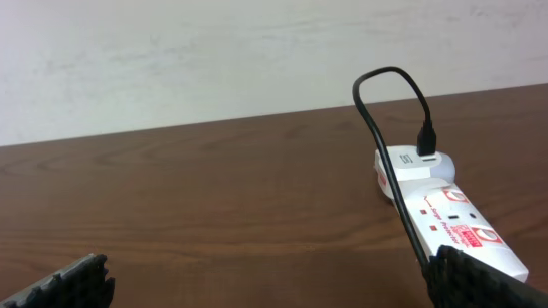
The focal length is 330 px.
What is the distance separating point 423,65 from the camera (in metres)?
0.580

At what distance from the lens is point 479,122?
1.618 feet

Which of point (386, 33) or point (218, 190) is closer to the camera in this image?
point (218, 190)

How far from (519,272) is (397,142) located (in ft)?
0.820

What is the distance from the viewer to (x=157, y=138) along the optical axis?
23.30 inches

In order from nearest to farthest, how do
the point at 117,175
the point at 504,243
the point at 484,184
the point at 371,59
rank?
the point at 504,243, the point at 484,184, the point at 117,175, the point at 371,59

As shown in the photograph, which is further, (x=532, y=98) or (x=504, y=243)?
(x=532, y=98)

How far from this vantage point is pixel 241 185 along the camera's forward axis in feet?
1.415

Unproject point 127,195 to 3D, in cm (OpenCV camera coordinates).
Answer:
(-20.5, 5.8, 44.4)

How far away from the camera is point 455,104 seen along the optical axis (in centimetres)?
55.8

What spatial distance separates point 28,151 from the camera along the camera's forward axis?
0.616 meters

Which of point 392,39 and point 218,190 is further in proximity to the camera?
point 392,39

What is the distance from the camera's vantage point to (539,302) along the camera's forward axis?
0.211 feet

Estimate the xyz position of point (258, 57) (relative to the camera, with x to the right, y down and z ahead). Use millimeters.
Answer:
(-27, -168, 572)

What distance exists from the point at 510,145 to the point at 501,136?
0.025m

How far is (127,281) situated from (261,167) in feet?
0.741

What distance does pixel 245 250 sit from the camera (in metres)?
0.328

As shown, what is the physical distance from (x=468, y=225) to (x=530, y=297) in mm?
258

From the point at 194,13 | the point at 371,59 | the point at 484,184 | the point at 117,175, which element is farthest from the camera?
the point at 371,59

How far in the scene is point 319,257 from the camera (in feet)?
1.015

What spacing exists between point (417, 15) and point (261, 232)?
0.437 m

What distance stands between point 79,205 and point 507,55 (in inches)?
28.29

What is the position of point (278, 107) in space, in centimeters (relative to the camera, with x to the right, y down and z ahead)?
(0.7, -8.7, 61.8)
